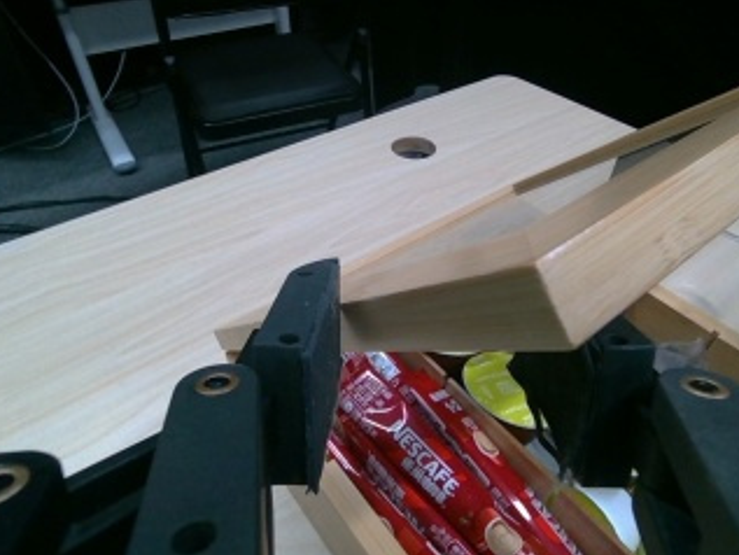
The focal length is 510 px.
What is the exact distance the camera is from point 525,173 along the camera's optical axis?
52.2 centimetres

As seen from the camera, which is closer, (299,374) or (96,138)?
(299,374)

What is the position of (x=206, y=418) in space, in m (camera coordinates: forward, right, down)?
(0.064, -0.020, 0.018)

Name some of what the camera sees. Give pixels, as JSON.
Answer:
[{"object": "glass-paned lid", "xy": [595, 248]}]

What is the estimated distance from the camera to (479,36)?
4.831 ft

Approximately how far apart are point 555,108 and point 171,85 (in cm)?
80.1

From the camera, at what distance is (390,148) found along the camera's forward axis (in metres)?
0.559

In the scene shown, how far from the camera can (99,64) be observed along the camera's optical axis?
1905mm

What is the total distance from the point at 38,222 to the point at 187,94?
0.705 m

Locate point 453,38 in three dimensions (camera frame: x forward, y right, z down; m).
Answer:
(1.559, 0.262, -0.743)

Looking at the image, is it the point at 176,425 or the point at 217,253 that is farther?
the point at 217,253

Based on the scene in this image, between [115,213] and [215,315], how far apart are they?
171mm

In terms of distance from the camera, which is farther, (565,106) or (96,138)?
(96,138)

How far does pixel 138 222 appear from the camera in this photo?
1.503ft

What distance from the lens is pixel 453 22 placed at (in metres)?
1.539

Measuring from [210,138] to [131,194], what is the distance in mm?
614

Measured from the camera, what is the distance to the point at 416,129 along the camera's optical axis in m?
0.590

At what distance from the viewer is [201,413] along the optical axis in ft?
0.213
